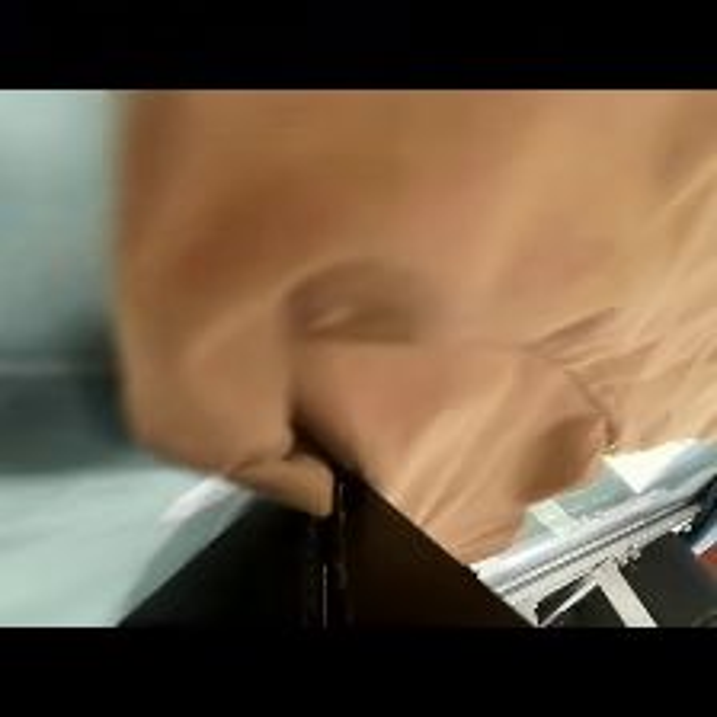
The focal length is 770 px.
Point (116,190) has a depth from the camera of four inches.
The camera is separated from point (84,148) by four inches.
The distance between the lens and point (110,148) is four inches.
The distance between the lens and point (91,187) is four inches.
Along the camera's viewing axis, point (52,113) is three inches out.
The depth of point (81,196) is four inches.
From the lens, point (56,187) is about four inches away.
